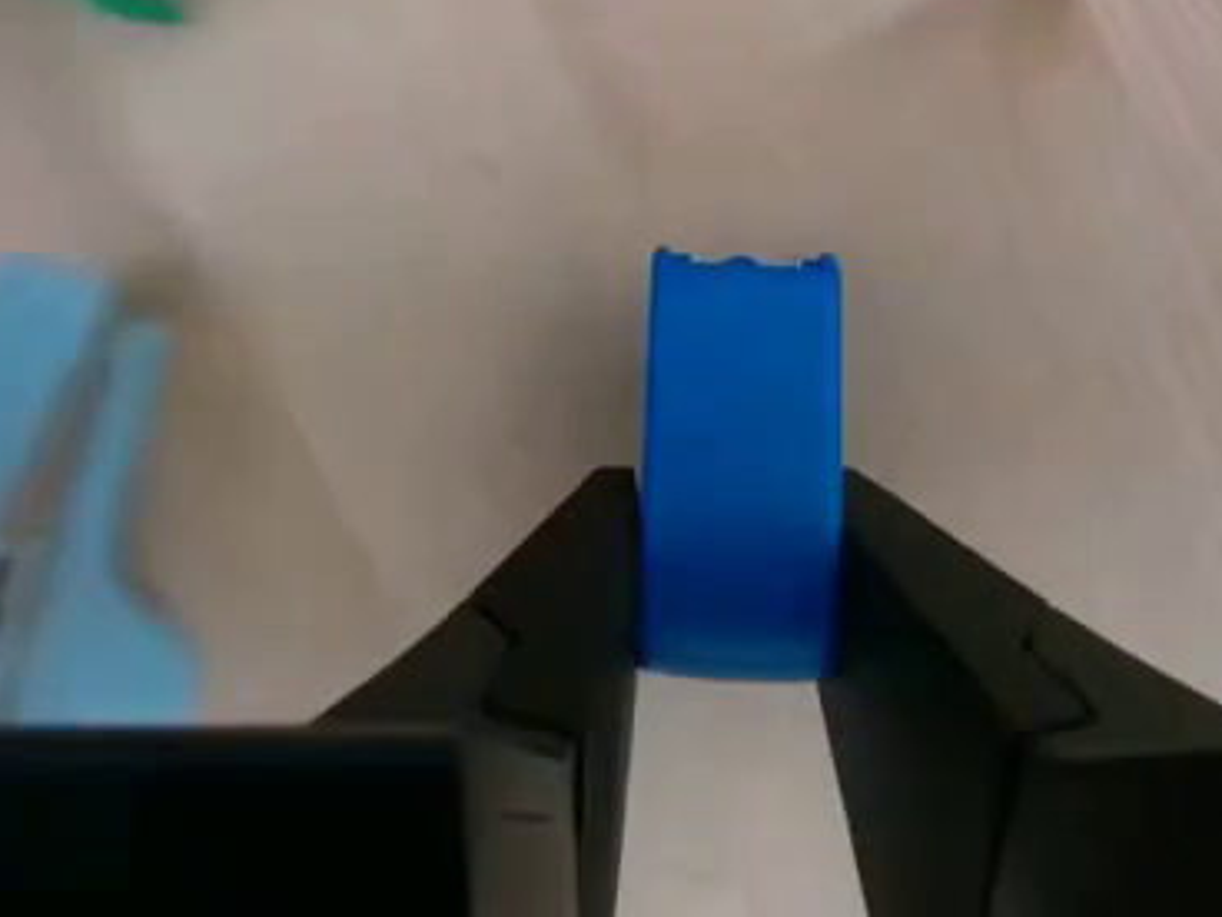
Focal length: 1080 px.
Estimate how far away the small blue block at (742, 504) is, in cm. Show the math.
Physical size: about 3.4 cm
Endpoints: (742, 260), (742, 676)
Apparent size = 676 - 260 = 416 px
Distance from the camera = focal length * physical size / apparent size = 1080 * 3.4 / 416 = 8.8 cm
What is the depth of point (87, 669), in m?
0.119
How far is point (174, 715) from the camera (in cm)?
12.3
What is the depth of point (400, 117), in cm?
11.5
